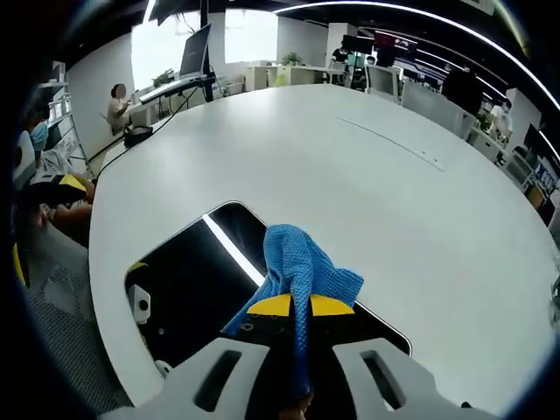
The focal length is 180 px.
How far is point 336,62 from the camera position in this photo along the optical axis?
9.756 feet

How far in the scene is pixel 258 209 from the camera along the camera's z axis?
191 mm

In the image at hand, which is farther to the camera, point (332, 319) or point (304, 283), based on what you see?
point (304, 283)

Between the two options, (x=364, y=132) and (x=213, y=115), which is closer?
(x=364, y=132)

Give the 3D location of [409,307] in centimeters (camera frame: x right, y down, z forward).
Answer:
(10.2, 8.1, 11.8)

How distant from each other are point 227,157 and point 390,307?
0.928ft

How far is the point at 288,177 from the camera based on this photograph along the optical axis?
0.754ft

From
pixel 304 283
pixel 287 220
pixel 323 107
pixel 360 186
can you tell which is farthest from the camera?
pixel 323 107

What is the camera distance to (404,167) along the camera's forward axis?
269 millimetres

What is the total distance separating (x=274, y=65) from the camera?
11.118 feet

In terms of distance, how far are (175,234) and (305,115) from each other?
391mm

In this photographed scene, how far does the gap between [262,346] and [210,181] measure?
213mm

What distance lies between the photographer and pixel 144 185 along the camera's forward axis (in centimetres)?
22.2

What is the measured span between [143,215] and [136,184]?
3.73 inches

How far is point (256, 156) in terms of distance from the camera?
26.6 centimetres

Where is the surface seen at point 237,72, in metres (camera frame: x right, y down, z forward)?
(-1.312, -3.513, 3.484)

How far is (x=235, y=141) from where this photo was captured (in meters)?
0.303

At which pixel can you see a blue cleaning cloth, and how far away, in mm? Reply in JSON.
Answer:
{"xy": [302, 263], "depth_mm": 119}

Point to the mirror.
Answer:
[188,275]
